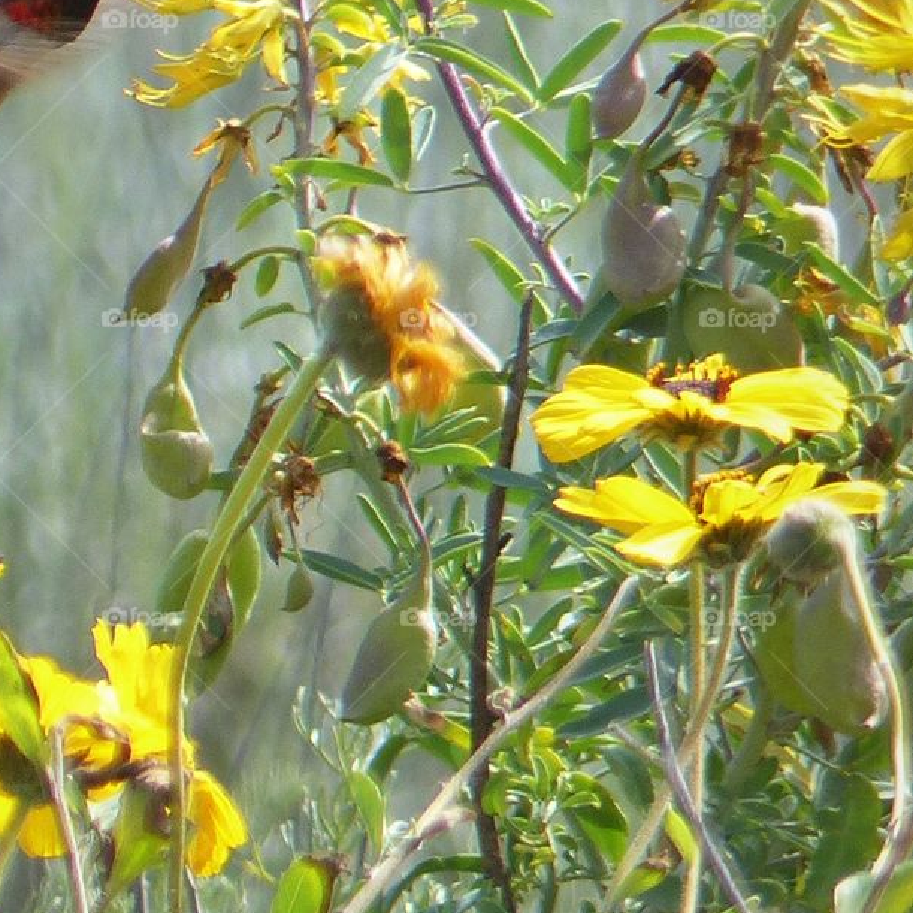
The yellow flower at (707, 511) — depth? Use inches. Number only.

21.1

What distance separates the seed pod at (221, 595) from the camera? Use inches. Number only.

25.5

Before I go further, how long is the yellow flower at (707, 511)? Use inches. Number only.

2.4

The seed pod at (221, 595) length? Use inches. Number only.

1.4

